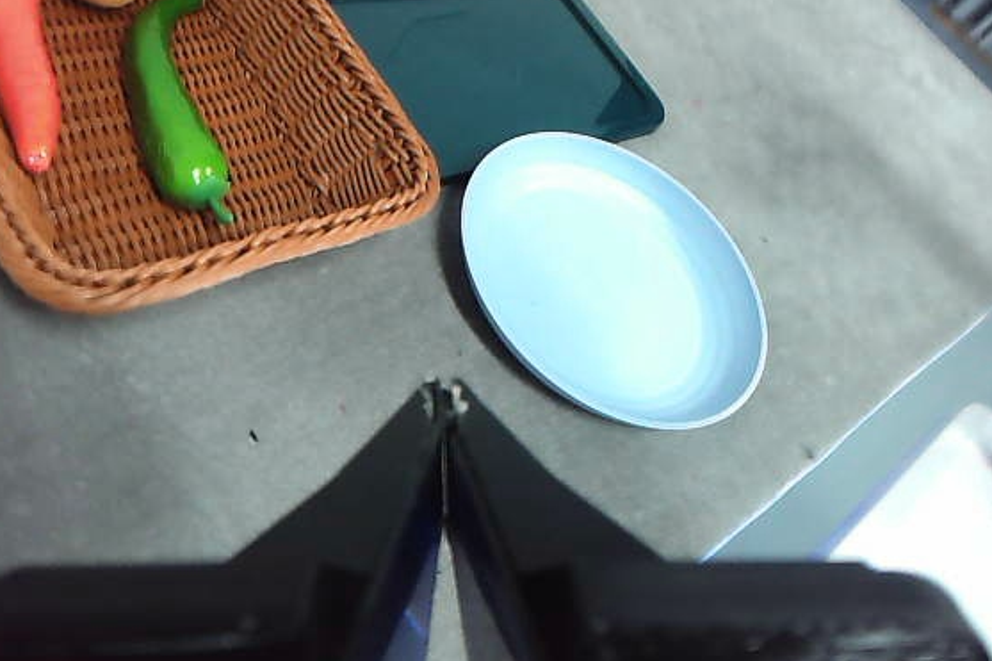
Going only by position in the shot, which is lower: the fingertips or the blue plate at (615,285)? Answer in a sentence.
In the shot, the fingertips appear lower than the blue plate at (615,285).
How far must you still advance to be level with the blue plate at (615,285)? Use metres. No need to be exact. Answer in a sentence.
That'd be 0.33 m.
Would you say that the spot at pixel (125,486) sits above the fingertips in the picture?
No.
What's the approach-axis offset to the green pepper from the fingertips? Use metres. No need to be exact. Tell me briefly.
Roughly 0.24 m.
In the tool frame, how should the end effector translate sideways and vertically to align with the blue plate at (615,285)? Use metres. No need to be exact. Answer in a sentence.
Move the gripper 0.10 m right and 0.12 m down.
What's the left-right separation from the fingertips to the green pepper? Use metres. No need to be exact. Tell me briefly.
0.12 m left, roughly.
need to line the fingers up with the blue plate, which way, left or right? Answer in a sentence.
I'd say right.
